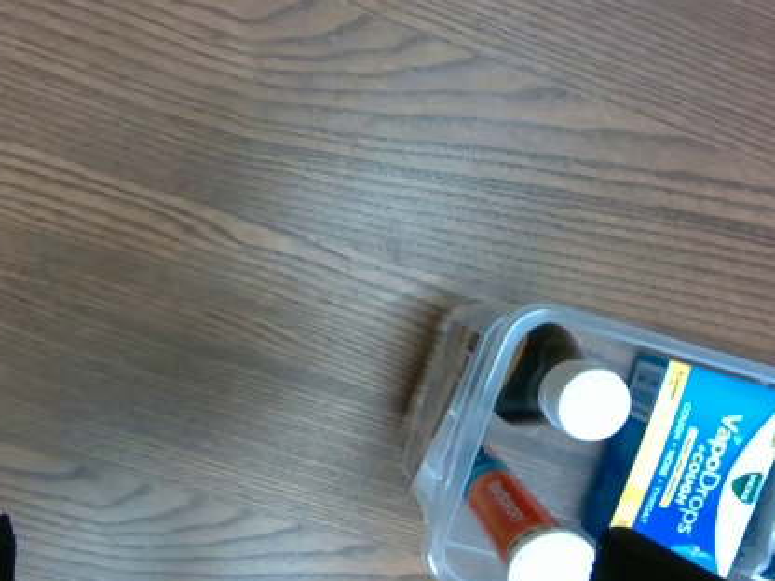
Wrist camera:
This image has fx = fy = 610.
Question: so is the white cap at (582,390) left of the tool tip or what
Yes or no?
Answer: no

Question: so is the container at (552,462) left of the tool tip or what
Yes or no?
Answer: no

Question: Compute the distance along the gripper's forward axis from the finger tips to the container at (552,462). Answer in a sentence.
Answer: The remaining forward travel before the fingers are even with the container at (552,462) is 0.225m.

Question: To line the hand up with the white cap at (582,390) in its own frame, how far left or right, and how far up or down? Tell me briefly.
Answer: Move 0.111m right and 0.051m down.

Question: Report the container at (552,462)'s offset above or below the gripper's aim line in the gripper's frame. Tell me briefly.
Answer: Move 0.159m down.

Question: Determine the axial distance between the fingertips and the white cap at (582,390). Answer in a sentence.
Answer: Along the tool axis, the white cap at (582,390) sits beyond the tool tip by 0.132m.

